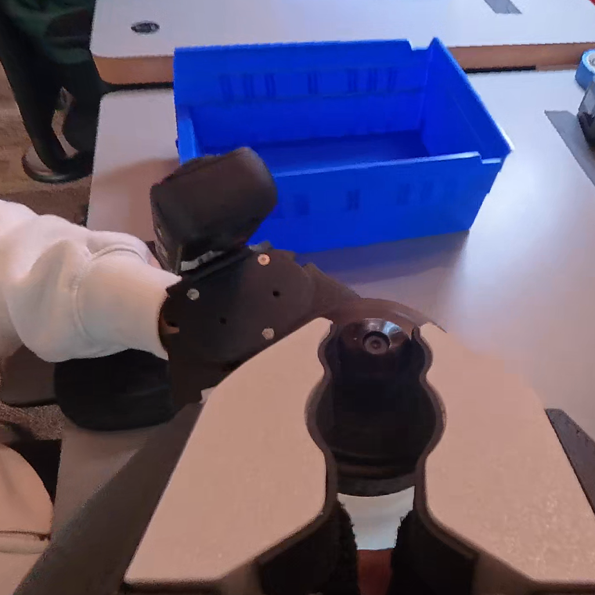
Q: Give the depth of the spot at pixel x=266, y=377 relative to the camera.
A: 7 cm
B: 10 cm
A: B
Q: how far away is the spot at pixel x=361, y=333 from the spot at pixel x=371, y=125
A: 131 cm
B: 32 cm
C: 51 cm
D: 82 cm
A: C
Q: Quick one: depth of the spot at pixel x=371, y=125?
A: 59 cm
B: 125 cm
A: A
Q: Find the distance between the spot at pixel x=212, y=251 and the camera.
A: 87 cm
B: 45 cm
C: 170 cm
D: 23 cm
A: D
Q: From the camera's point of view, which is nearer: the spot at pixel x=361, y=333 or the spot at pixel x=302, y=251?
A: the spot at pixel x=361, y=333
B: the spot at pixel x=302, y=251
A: A
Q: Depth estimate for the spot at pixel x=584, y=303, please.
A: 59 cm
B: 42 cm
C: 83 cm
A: B
